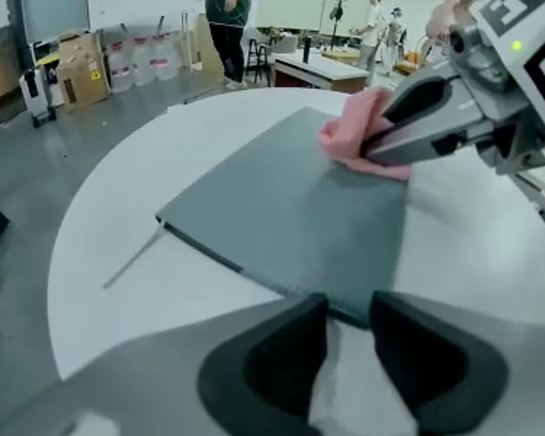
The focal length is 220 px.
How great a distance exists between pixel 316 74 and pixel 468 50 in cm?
139.0

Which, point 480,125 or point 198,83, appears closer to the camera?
point 480,125

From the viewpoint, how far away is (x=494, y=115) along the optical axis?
77mm

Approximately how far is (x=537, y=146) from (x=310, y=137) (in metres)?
0.208

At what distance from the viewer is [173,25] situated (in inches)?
86.39

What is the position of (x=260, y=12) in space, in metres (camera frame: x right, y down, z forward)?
(-0.460, -3.315, 2.795)

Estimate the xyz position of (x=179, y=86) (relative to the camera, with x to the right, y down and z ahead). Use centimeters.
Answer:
(-111.2, -138.2, 222.3)

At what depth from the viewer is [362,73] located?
3.876ft

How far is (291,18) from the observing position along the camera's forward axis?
3.094 meters

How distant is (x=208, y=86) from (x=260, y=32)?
1.725m

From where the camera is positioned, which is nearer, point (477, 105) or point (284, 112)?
point (477, 105)

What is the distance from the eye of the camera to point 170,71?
242.9cm

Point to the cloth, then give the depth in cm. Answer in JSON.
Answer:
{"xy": [349, 131], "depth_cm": 15.2}

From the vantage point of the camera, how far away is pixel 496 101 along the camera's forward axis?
0.074 metres

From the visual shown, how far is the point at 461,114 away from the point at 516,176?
102.5 centimetres

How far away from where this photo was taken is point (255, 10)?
8.971 feet

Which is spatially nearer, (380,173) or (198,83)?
(380,173)

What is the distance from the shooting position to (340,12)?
2.930 meters
